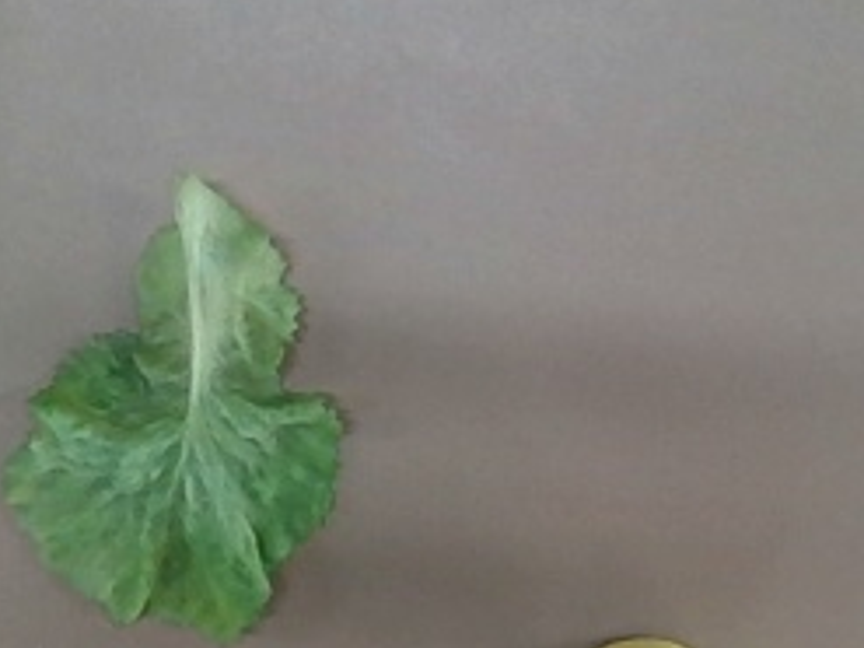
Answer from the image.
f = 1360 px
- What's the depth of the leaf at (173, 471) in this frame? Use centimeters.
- about 50.3 centimeters
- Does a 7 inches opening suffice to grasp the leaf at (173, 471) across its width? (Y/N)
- Y
